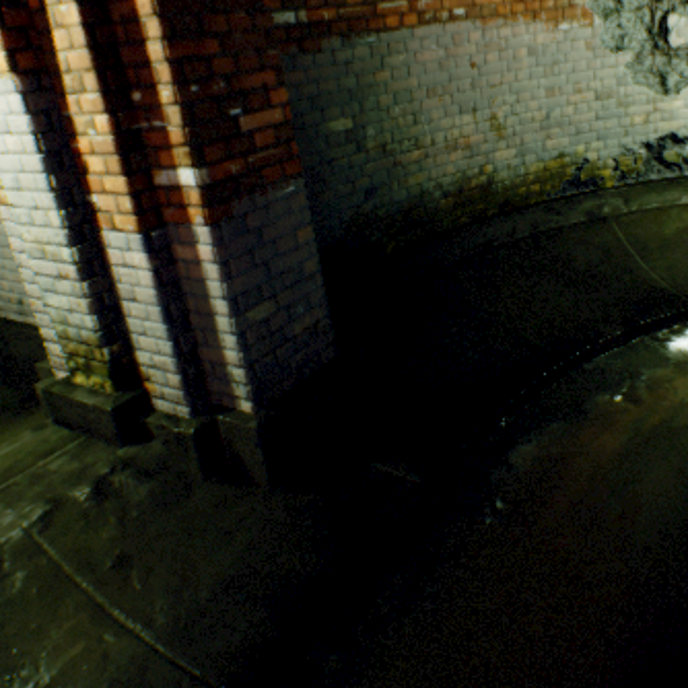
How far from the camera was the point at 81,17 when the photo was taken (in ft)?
9.31

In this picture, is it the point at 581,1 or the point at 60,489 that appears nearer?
the point at 60,489

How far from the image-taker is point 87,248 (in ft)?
11.6

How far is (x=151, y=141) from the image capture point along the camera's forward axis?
317 cm

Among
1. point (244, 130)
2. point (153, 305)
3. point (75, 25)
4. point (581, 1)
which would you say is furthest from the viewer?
point (581, 1)

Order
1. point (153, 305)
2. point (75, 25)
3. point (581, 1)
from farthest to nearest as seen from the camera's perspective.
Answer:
point (581, 1) → point (153, 305) → point (75, 25)

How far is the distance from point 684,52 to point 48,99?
197 inches

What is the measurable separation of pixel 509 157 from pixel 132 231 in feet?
11.2

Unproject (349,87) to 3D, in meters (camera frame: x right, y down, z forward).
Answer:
(0.04, -1.82, 4.49)

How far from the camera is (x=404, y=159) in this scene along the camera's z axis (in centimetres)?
497

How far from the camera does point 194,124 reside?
301 cm

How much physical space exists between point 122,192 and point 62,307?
87cm

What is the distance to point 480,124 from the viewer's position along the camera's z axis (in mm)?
5209

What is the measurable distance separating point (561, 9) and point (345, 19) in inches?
80.2

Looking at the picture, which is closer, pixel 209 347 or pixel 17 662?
pixel 17 662

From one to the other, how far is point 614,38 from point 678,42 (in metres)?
0.60

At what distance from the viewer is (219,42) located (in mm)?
3013

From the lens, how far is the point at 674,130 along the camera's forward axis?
5.49m

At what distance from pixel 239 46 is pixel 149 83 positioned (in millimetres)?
454

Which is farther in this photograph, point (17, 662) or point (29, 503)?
point (29, 503)

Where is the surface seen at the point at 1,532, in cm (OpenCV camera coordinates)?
(-144, 77, 338)

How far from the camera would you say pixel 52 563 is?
3299 millimetres

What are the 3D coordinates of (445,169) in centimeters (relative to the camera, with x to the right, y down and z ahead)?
(84, -144, 521)
